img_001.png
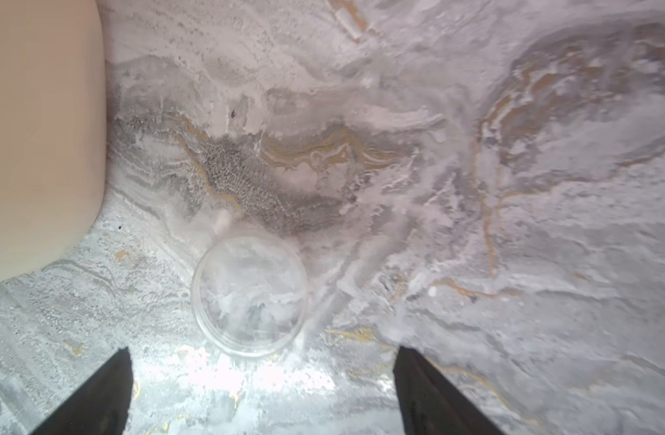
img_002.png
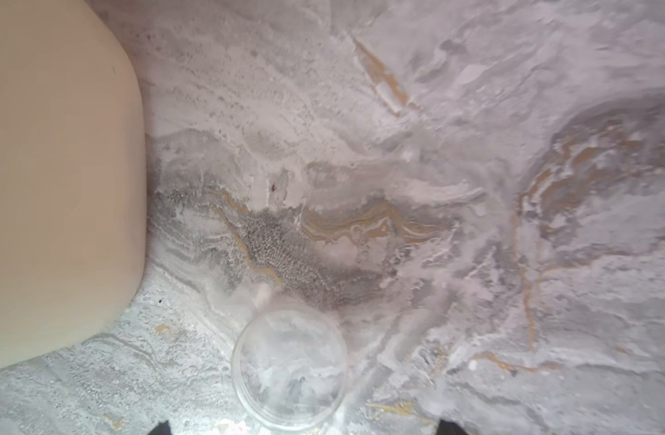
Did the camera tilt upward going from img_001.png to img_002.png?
yes
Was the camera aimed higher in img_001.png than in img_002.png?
no
